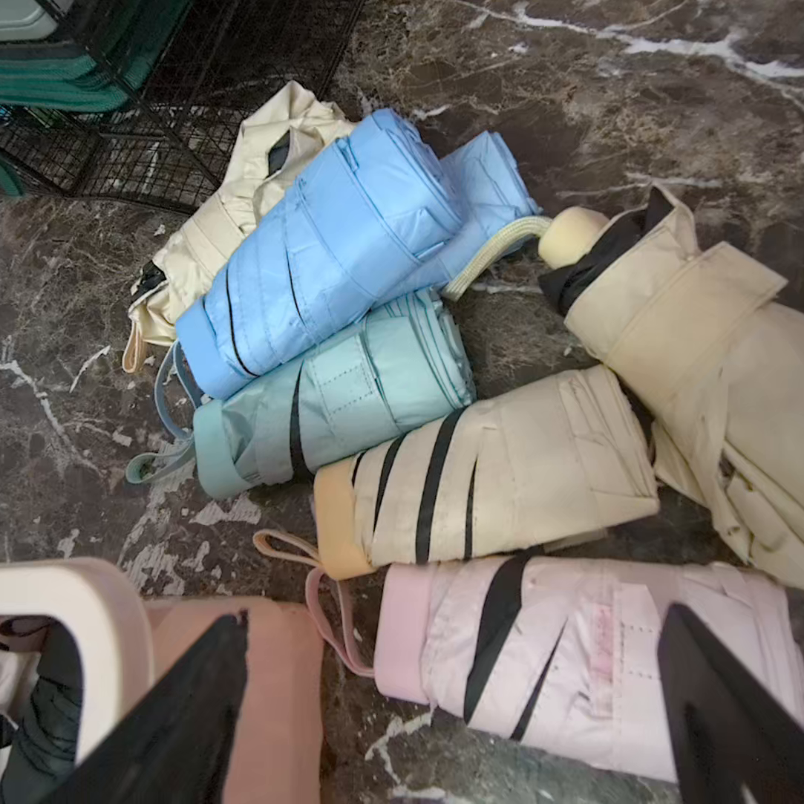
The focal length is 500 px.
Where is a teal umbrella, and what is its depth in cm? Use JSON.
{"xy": [336, 390], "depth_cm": 24.9}
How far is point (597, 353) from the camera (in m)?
0.220
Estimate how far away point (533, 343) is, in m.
0.266
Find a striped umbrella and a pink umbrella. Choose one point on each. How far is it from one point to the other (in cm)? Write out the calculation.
Striped umbrella: pixel (488, 468), depth ≈ 21.1 cm
Pink umbrella: pixel (607, 653), depth ≈ 17.7 cm
Gap in the image plane ≈ 6.7 cm
Depth gap = 21.1 - 17.7 = 3.4 cm
Straight-line distance = sqrt(gap in the image plane^2 + depth gap^2) = sqrt(6.7^2 + 3.4^2) = 7.5 cm
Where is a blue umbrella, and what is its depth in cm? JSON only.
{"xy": [336, 252], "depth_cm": 23.4}
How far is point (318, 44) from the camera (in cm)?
39.2
